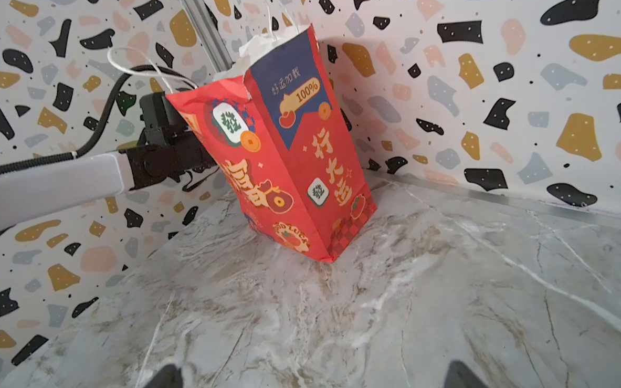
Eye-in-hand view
Query: Taking depth into account, what's the distance between pixel x=105, y=364 and pixel x=27, y=362, in centimetres? Number only.
Result: 19.1
Query: I'd like to know how much farther pixel x=38, y=234 is than pixel x=105, y=364 from where the camera is. (in centimetres) Number only.
Result: 12.3
Query: Now find how far pixel x=38, y=234 is from pixel x=29, y=375. (in centimetres) Number only.
Result: 21.1
Query: I'd like the distance from the camera to pixel x=492, y=279. (in centimetres) Number only.
Result: 37.2
